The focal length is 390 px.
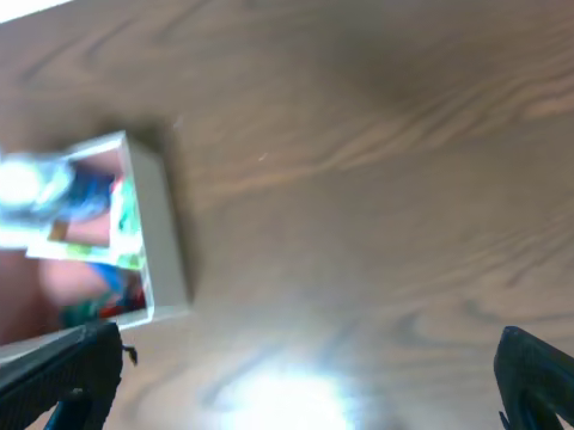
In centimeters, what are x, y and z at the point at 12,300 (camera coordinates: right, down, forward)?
(-31.1, 9.7, 45.1)

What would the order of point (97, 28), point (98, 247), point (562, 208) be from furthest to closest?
point (97, 28)
point (98, 247)
point (562, 208)

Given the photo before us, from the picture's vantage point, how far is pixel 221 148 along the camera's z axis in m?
0.495

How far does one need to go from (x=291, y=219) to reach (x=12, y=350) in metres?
0.327

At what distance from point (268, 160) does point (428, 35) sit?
0.254 meters

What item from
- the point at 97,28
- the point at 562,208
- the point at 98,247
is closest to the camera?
the point at 562,208

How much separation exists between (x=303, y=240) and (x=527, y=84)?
32.5 centimetres

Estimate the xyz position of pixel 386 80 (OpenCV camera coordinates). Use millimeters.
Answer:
(124, -166, 473)

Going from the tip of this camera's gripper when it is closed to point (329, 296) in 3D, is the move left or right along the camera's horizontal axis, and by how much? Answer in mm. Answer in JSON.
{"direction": "right", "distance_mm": 45}

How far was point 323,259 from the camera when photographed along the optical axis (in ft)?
1.481

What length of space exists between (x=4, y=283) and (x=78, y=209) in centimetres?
11.3

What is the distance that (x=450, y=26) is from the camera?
471mm

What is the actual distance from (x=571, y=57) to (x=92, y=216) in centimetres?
61.0

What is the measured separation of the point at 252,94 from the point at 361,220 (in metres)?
0.213

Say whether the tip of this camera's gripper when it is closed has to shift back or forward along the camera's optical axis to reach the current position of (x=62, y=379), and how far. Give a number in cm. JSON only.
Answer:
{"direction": "back", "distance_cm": 1.7}

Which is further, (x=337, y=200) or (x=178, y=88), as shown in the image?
(x=178, y=88)

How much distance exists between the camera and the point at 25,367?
0.243ft

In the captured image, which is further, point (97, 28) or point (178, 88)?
point (97, 28)

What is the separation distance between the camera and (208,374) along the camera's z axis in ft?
1.485

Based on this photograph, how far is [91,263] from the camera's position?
491 mm

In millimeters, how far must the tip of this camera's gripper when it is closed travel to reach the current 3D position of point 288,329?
364

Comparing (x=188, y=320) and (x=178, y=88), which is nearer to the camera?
(x=188, y=320)

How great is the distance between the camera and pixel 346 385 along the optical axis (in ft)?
1.395

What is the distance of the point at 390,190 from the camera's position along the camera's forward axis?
0.451 meters

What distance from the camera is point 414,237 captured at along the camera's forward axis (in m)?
0.438

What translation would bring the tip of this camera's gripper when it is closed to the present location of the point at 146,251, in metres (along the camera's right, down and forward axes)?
(-0.145, 0.002, 0.301)

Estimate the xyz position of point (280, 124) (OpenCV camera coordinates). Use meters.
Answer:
(-0.008, -0.113, 0.487)
